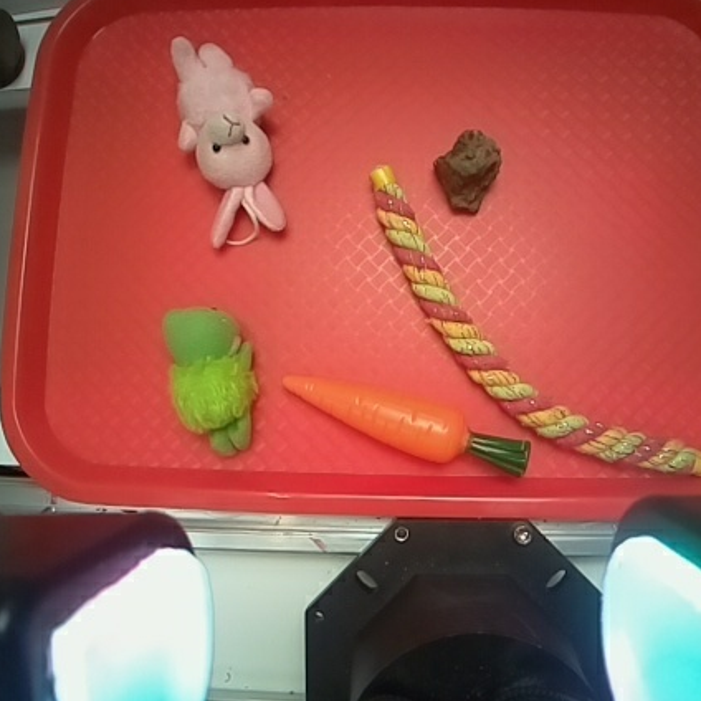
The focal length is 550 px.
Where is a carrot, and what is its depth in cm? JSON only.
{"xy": [395, 420], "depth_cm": 28.6}
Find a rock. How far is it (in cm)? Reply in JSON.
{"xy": [470, 169], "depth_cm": 28.8}
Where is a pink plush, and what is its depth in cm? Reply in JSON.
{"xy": [228, 139], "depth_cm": 28.6}
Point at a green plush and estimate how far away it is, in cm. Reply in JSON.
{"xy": [209, 381], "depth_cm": 28.3}
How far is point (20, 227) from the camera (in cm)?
30.5
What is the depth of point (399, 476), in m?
0.30
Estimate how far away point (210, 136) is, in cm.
28.6
